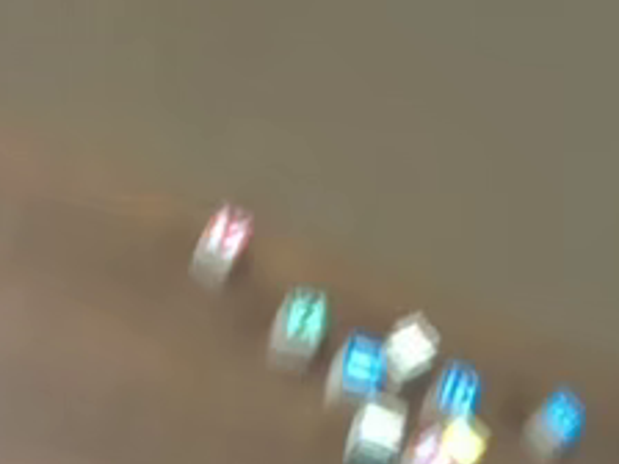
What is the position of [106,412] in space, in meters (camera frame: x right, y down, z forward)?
(-0.129, 0.115, 0.601)

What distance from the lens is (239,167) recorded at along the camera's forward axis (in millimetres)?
702

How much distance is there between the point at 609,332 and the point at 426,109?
0.289 metres

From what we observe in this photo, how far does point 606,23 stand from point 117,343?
1.301ft

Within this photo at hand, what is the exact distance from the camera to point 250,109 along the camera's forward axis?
26.06 inches

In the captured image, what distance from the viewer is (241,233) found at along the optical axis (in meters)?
0.730

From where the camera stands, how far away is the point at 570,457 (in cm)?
72.8

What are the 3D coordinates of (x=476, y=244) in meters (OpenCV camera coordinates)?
(0.137, 0.010, 0.726)

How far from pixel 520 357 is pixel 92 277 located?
1.213ft

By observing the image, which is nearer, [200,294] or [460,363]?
[200,294]

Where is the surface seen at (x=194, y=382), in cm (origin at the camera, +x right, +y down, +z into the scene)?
(-7.8, 10.3, 64.2)

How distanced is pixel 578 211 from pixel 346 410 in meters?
0.234

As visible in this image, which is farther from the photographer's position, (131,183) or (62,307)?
(131,183)

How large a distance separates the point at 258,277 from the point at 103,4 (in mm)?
244

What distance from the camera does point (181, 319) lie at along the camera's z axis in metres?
0.674

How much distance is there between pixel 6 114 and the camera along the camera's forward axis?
694 millimetres

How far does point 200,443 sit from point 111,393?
67 mm

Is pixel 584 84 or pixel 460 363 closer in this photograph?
pixel 584 84

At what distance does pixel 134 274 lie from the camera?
0.685m

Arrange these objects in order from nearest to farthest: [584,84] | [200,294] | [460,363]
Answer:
[584,84]
[200,294]
[460,363]

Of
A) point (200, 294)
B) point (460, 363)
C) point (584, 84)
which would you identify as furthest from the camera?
point (460, 363)

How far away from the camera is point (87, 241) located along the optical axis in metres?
0.687

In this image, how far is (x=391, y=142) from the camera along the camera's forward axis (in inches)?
26.19
